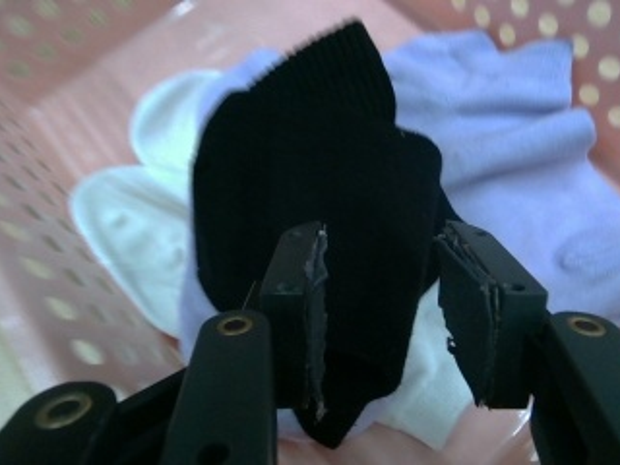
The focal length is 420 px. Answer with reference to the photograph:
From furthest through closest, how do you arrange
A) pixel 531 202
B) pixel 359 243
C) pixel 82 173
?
pixel 82 173, pixel 531 202, pixel 359 243

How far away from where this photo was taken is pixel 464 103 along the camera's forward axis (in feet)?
0.583

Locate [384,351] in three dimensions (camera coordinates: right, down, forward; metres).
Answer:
(0.023, 0.036, 0.127)

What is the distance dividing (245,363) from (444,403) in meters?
0.114

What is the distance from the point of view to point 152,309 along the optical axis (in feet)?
0.546

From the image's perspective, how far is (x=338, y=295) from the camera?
0.418 ft

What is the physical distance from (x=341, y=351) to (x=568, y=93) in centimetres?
13.0

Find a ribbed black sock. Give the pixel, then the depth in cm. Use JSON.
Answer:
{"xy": [314, 183], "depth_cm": 14.5}

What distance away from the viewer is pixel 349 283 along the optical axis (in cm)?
12.9

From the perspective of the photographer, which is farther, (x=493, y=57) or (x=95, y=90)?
(x=95, y=90)

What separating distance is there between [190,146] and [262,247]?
0.078 meters

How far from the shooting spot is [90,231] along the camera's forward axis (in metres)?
0.172

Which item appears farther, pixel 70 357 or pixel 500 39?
pixel 500 39

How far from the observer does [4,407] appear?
0.185 m

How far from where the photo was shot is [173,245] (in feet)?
0.607

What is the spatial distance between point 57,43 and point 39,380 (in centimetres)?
18.6

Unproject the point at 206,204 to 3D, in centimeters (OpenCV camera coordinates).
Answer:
(-3.7, -1.0, 15.8)

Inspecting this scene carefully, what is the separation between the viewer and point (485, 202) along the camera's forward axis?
165mm
